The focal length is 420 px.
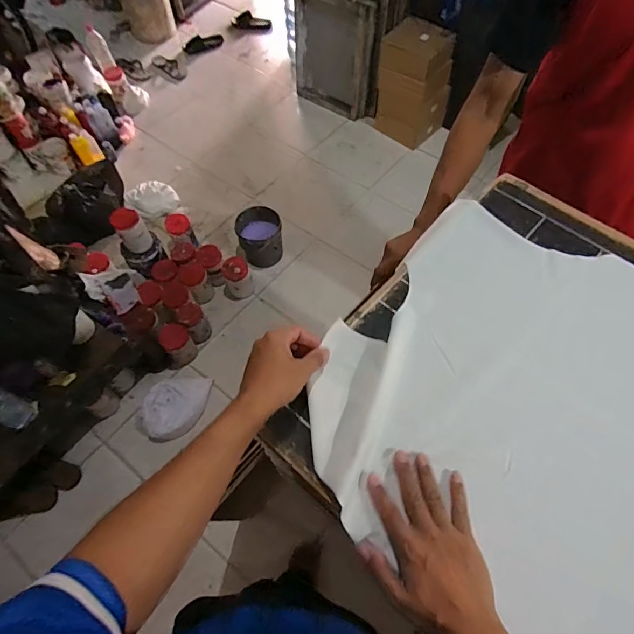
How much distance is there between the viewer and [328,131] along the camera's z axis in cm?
250.1

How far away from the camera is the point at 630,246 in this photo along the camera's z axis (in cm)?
63.5

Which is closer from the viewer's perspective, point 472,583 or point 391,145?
point 472,583

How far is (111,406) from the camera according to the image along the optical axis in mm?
1552

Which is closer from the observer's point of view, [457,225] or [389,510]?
[389,510]

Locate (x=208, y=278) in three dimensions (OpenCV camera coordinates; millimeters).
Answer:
(-437, -146, 1751)

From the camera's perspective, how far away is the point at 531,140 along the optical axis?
89.4 cm

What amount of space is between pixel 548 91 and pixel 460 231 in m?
0.389

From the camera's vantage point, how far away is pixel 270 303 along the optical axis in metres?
1.826

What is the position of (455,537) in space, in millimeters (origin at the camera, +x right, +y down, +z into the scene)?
(144, 231, 411)

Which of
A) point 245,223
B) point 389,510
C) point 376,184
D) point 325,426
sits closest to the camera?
point 389,510

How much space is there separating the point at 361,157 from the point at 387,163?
0.510 ft

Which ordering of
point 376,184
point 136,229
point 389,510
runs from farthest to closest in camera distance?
point 376,184 → point 136,229 → point 389,510

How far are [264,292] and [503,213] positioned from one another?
126.0 cm

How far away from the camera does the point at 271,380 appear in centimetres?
47.3

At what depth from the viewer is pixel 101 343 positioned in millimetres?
1442

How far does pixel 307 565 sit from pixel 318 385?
3.299 ft

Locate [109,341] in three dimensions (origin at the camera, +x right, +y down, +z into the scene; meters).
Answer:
(-0.709, 0.093, 1.480)

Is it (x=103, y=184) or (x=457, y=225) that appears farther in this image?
(x=103, y=184)

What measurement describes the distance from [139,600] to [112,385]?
1287 millimetres

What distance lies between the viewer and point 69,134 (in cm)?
208.0

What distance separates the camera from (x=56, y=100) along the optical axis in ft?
7.552

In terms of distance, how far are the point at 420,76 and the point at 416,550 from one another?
2.236 metres
